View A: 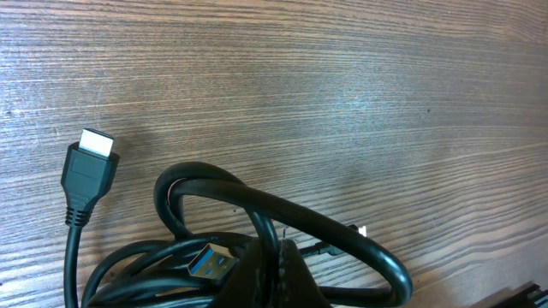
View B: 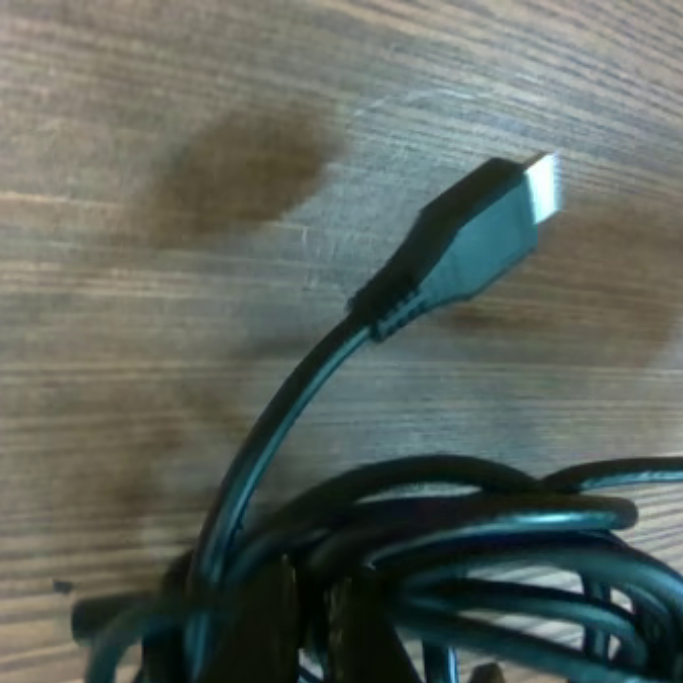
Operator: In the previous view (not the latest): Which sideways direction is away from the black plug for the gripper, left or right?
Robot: Right.
